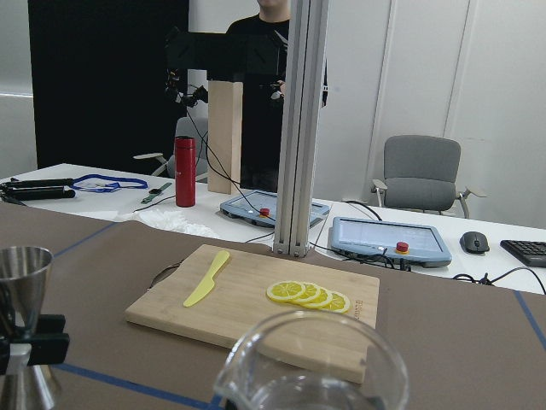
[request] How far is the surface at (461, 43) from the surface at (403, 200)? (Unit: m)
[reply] 0.95 meters
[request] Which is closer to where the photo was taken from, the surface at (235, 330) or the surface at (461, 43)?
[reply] the surface at (235, 330)
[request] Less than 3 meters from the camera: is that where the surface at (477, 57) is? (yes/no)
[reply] yes
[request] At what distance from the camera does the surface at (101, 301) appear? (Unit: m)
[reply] 0.59 meters
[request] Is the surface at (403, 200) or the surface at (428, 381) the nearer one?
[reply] the surface at (428, 381)
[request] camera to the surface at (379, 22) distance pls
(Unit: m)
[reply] 2.31 meters
